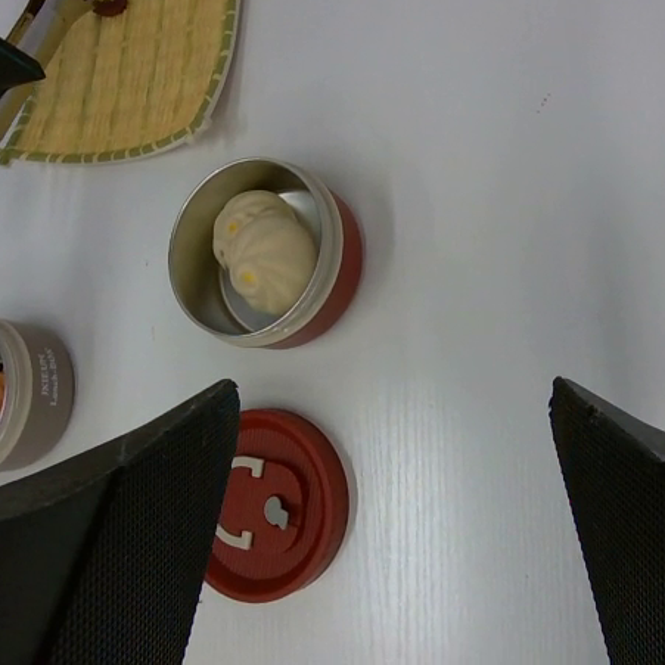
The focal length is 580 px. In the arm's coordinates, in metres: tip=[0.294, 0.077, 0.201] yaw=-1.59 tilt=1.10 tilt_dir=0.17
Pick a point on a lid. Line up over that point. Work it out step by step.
Lid: pixel (285, 513)
Where the gripper would land: (515, 411)
Offset right in the picture ≈ -0.134 m
Offset up in the picture ≈ -0.058 m
Picture right, in the arm's axes = (cos(yaw), sin(yaw)) = (cos(-1.59), sin(-1.59)) = (-0.019, -1.000)
Picture up, in the arm's axes = (-sin(yaw), cos(yaw)) = (1.000, -0.019)
Move = offset right * picture right + offset up * picture up = -0.134 * (-0.019, -1.000) + (-0.058) * (1.000, -0.019) = (-0.055, 0.135) m
Target = tip + move = (0.294, 0.077) + (-0.055, 0.135) = (0.239, 0.212) m
Length of the move = sqrt((-0.055)^2 + 0.135^2) = 0.146 m
Already lined up (within 0.02 m)? 0.146 >= 0.02, so no
